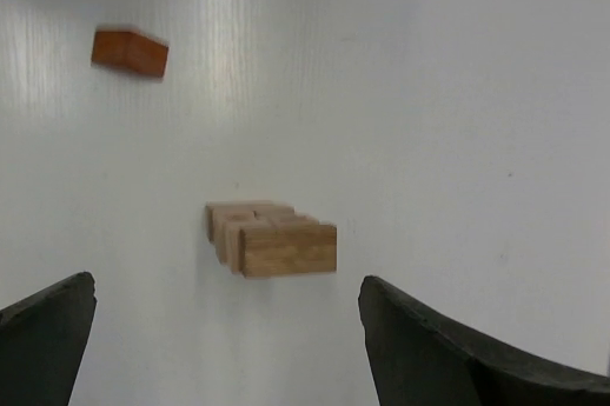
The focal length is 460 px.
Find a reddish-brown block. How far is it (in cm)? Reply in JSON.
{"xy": [132, 52], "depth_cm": 35.4}
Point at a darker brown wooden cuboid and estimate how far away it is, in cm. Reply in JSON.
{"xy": [263, 240], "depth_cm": 28.4}
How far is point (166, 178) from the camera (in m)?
0.40
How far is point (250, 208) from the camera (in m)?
0.37
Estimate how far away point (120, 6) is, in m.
0.37
